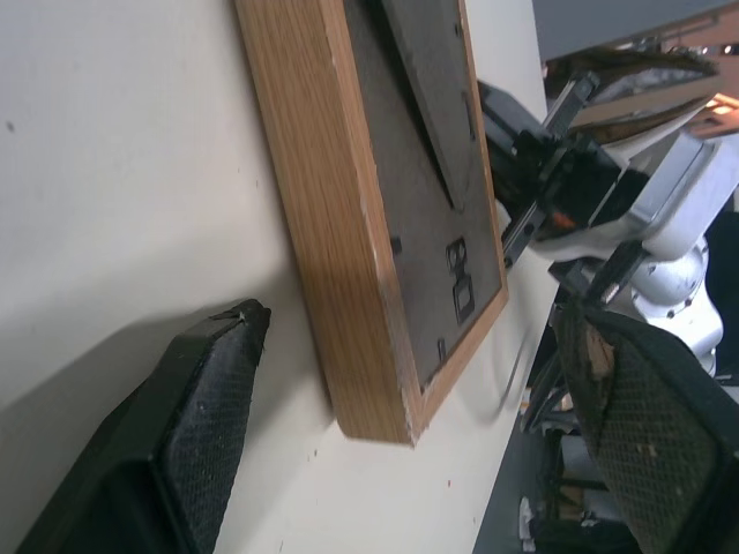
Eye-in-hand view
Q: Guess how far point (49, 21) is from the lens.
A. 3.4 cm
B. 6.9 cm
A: B. 6.9 cm
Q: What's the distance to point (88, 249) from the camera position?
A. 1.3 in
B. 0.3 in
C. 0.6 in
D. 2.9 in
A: D. 2.9 in
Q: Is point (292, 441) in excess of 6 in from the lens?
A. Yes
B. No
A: B. No
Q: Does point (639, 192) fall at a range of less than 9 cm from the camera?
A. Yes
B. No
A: B. No
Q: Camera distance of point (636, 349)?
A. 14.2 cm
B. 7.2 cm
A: B. 7.2 cm
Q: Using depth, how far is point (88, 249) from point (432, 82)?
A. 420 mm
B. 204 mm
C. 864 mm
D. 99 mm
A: D. 99 mm
